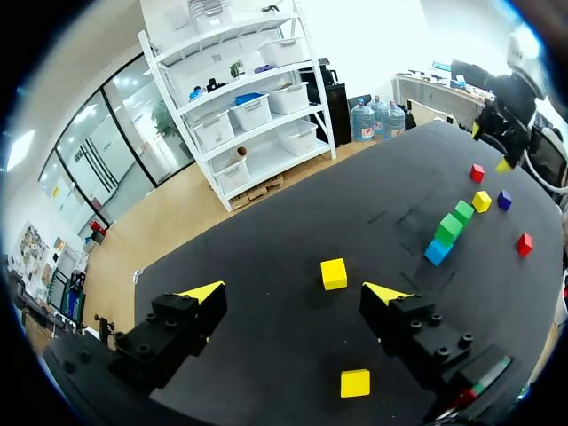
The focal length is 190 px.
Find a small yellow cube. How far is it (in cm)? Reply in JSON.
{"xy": [335, 274], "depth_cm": 21.9}
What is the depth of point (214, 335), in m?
0.219
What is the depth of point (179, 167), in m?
2.519
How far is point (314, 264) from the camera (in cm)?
26.9
